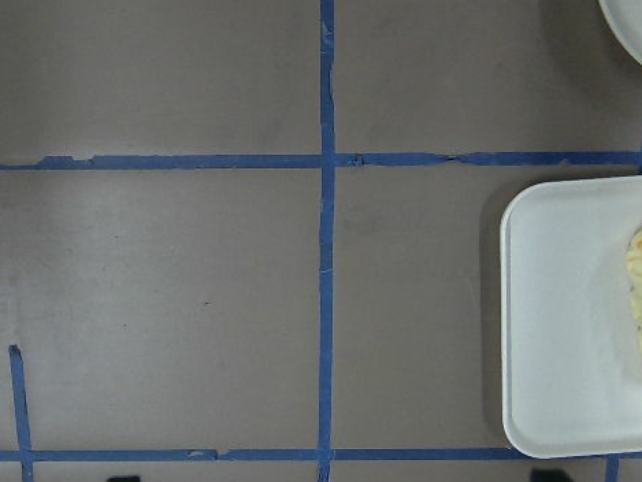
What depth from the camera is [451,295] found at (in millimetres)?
501

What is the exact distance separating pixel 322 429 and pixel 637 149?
1.058ft

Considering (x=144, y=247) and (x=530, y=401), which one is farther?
(x=530, y=401)

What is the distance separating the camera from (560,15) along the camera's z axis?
0.468m

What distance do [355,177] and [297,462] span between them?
23.7 centimetres

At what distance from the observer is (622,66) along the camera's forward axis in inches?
18.78

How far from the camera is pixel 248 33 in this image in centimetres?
45.9

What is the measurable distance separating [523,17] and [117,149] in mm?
309

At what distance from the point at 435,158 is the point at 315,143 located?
90 millimetres

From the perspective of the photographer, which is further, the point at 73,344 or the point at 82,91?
the point at 73,344

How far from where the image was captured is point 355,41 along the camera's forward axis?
464mm

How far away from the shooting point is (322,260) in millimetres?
490

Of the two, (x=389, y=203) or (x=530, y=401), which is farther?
(x=530, y=401)

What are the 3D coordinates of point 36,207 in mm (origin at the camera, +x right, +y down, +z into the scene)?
(-214, -25, 469)

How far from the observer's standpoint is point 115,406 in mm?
502

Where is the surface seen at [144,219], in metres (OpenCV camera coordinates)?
(-0.134, -0.016, 0.476)

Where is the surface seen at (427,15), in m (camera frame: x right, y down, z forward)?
(0.076, -0.161, 0.463)

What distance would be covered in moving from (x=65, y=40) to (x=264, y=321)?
0.833 ft

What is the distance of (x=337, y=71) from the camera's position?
46.7cm

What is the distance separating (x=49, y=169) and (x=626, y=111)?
0.428 meters

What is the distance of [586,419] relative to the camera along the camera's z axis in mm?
523
